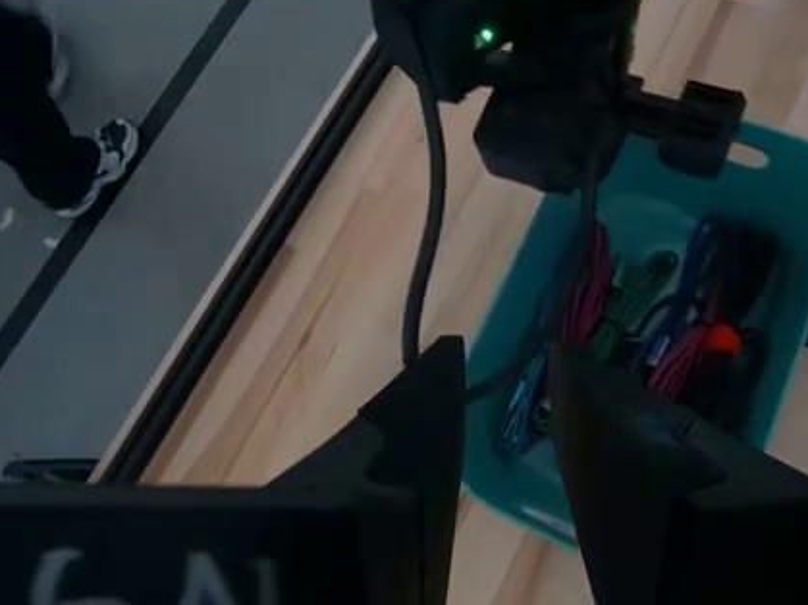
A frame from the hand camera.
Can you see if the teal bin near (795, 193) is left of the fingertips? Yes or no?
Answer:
no
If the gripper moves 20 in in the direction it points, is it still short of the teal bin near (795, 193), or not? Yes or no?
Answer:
no
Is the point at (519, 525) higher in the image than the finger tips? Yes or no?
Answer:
no
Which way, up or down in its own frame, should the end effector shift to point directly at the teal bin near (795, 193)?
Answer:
down
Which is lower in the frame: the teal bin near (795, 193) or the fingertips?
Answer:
the fingertips
